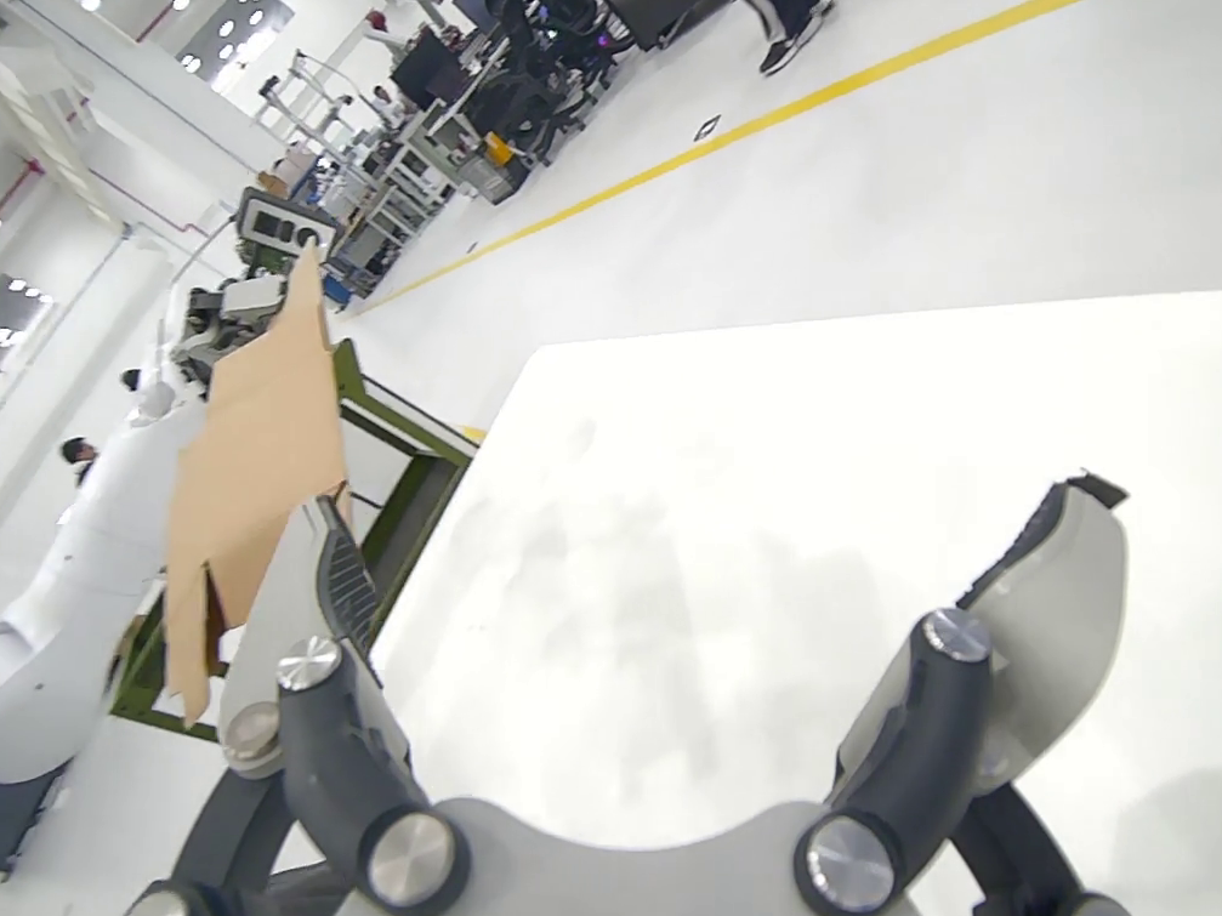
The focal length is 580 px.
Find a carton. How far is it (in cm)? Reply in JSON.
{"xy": [255, 462], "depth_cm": 27.0}
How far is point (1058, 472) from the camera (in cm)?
27.5
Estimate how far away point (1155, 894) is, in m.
0.181
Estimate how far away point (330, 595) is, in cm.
9.0
